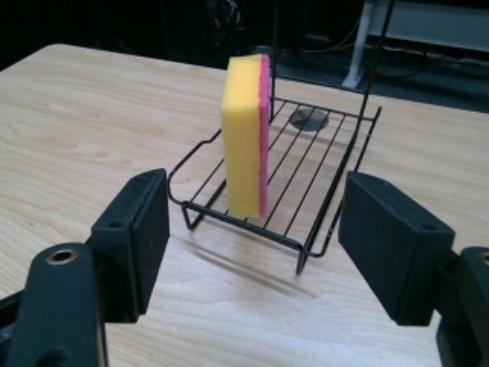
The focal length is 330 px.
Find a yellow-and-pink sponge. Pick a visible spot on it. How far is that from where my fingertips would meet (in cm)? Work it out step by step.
Where the fingertips would meet: pixel (253, 202), depth ~ 11.2 cm
Yellow-and-pink sponge: pixel (245, 138), depth ~ 21.7 cm
Forward = object depth - fingertip depth = 21.7 - 11.2 = 10.5 cm
Right of the fingertips ~ 0.3 cm
Down from the fingertips ~ -3.6 cm
Distance = sqrt(forward**2 + right**2 + down**2) = sqrt(10.5**2 + 0.3**2 + (-3.6)**2) = 11.1 cm
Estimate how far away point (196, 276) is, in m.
0.28
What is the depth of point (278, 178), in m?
0.36
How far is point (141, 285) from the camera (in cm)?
7.4
